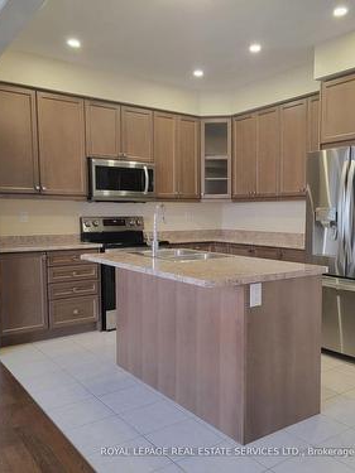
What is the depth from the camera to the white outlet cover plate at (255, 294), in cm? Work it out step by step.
Edge pixels: (255, 283), (255, 307)
Actual span across the line of sight ~ 12.4 cm
Span in the image = 307 - 283 = 24 px
Focal length ~ 410 px
Distance = focal length * actual span / span in the image = 410 * 12.4 / 24 = 211.8 cm
